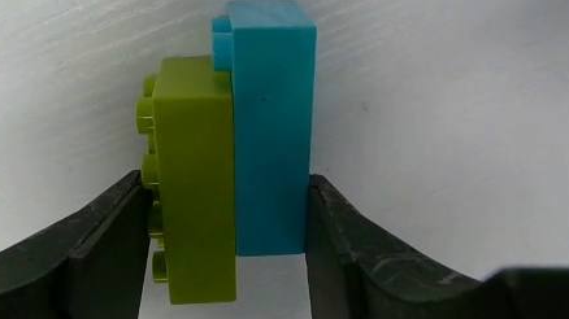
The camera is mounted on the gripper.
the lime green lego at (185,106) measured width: 23 mm
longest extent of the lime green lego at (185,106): 68 mm
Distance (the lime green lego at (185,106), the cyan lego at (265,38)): 25 mm
